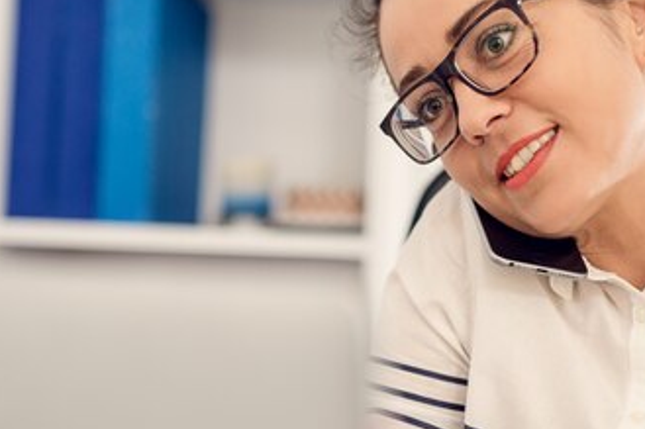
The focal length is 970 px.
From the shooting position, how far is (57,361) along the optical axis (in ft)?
1.46

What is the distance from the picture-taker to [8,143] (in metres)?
1.72

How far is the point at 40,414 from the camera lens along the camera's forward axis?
445mm

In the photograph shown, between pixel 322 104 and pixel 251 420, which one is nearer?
pixel 251 420

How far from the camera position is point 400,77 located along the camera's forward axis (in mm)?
933

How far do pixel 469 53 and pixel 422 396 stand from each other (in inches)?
13.8

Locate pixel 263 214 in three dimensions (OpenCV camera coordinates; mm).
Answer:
(-105, 0, 1782)

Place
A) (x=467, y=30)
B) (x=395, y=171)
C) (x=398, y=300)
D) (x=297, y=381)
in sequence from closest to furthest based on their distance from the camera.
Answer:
(x=297, y=381), (x=467, y=30), (x=398, y=300), (x=395, y=171)

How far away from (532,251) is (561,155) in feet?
0.38

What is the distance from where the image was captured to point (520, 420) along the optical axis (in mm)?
904

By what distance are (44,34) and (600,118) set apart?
44.7 inches

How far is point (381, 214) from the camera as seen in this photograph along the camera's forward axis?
1633 mm

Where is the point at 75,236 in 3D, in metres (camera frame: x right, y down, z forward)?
(-0.41, 0.04, 1.68)

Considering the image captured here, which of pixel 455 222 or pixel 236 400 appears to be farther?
pixel 455 222

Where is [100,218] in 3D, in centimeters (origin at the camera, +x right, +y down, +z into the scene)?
(-37, 1, 168)

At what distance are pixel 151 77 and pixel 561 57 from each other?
95 cm

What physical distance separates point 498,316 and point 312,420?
55 cm

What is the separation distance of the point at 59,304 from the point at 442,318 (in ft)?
1.97

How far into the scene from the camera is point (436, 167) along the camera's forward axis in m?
1.78

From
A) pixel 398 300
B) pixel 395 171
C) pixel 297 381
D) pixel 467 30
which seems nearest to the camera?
pixel 297 381

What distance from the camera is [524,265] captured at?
929mm

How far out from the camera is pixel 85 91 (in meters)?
1.67

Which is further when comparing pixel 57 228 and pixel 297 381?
pixel 57 228
